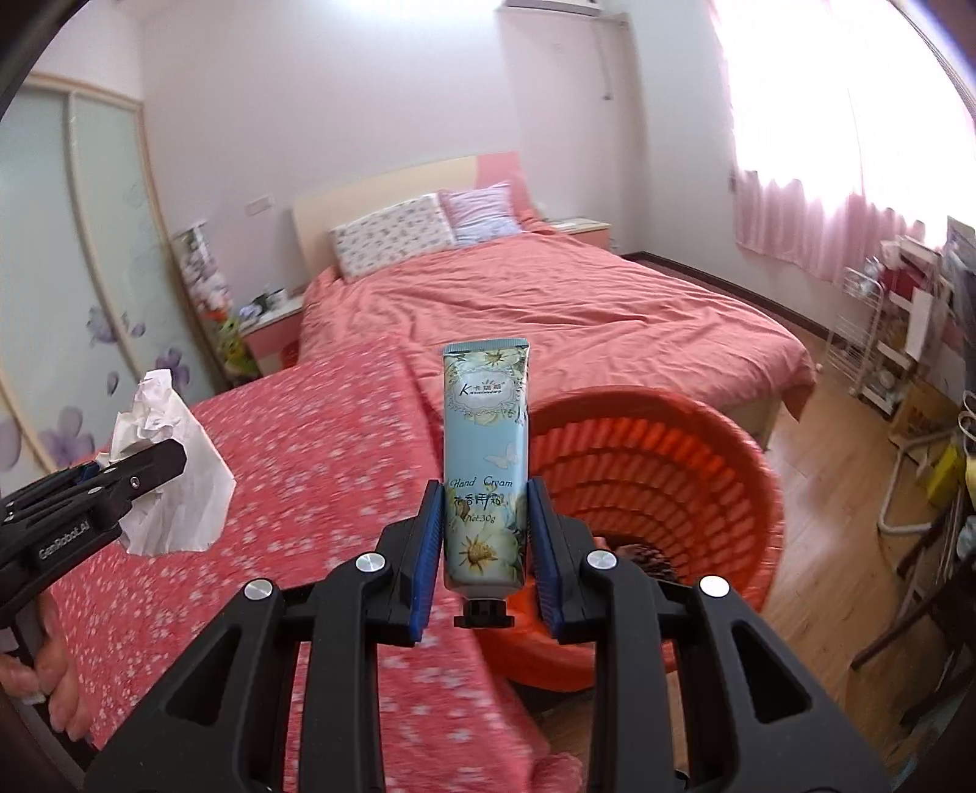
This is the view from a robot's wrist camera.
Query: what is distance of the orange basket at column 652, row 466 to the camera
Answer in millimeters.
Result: about 384 millimeters
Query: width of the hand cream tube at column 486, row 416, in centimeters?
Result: about 2.4 centimeters
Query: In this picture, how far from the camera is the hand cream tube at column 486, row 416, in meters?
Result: about 0.121 meters
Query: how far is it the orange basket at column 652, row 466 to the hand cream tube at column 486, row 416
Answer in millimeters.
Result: about 327 millimeters
